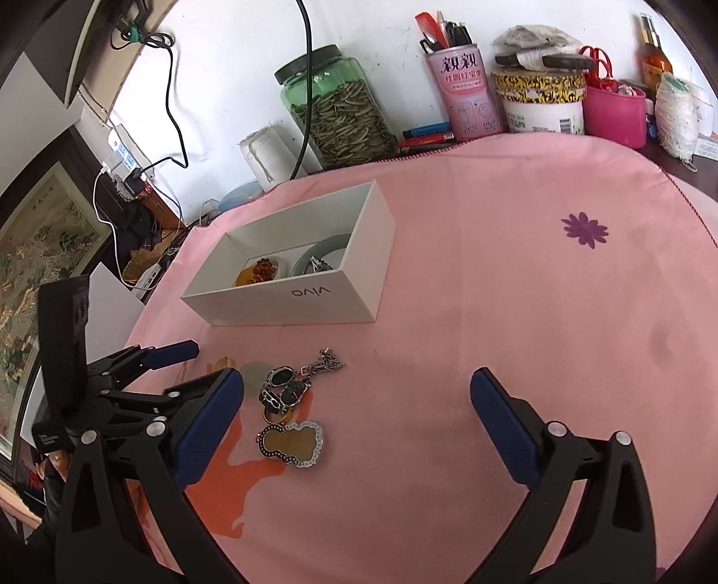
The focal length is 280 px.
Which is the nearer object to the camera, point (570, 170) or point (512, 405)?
point (512, 405)

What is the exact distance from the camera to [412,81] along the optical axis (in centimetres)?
27.2

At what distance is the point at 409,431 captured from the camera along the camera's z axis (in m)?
0.116

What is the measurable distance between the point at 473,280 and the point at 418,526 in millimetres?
134

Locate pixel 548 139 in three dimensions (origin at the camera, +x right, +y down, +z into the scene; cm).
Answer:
(18.3, -14.7, 18.5)

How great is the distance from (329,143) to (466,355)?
0.942 ft

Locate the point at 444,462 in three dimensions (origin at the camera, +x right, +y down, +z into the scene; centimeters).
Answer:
(3.8, 7.3, 9.9)

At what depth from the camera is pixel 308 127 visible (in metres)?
0.270

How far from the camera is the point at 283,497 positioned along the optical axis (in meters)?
0.116

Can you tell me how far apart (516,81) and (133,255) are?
2745 mm

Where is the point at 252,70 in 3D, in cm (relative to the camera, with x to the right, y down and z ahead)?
(-15.9, -34.1, 29.5)

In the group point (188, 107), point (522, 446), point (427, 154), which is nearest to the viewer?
point (522, 446)

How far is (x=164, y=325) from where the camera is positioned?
0.327 meters

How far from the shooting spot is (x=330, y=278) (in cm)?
14.6

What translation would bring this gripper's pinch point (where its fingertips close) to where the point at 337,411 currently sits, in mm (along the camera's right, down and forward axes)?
(-12, 27, 10)

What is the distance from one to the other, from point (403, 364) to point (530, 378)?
0.066 m

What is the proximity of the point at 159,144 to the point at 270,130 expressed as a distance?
0.348 m

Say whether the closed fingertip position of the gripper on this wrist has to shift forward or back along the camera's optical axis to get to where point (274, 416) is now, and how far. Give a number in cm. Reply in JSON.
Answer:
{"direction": "forward", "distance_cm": 2.3}

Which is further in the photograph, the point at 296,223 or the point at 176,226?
the point at 176,226

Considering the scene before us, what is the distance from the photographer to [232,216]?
38.7cm

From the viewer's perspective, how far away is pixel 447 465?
0.098 meters

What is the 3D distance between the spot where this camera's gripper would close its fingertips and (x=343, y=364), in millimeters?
30

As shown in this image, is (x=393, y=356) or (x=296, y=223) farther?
(x=296, y=223)

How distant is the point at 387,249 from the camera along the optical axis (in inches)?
7.80

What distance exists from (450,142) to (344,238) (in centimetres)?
20.1

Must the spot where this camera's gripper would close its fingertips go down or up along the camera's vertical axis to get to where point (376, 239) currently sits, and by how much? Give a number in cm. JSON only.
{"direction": "up", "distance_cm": 7.3}

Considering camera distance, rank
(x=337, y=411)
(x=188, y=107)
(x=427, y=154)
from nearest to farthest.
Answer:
(x=337, y=411) < (x=427, y=154) < (x=188, y=107)
